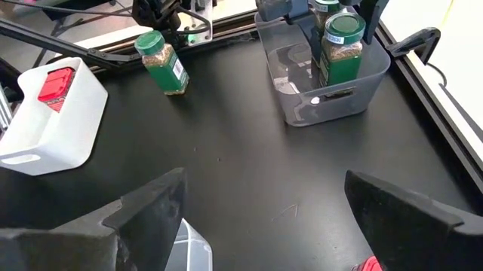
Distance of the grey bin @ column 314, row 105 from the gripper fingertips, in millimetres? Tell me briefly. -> It measures 221 mm.
